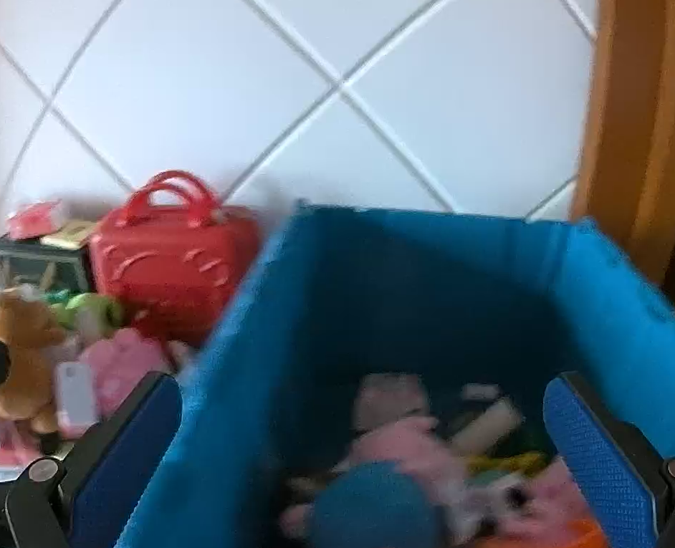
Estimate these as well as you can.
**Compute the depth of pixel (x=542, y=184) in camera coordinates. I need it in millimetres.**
About 760mm from the camera.

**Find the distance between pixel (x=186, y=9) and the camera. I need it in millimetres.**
Somewhere near 635mm.

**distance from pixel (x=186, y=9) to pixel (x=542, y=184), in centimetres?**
It's about 72.8cm.

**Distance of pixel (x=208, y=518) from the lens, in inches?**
The camera is 9.5in from pixel (x=208, y=518).

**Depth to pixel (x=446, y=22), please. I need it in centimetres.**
About 63.3cm from the camera.

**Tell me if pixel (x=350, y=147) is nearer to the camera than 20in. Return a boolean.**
false

